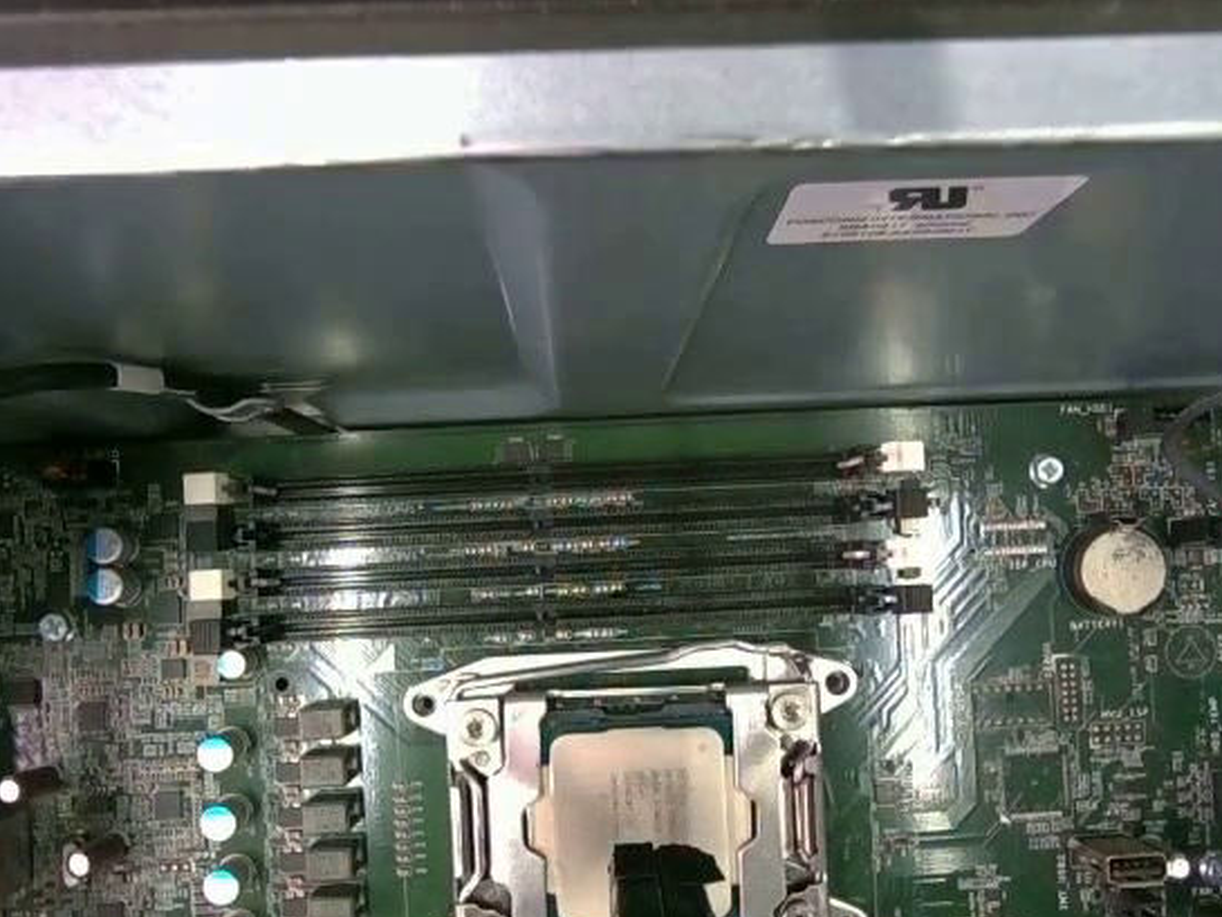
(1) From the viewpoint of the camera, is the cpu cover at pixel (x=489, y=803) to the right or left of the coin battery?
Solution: left
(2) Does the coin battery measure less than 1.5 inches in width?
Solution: yes
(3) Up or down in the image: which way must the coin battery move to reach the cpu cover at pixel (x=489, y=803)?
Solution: down
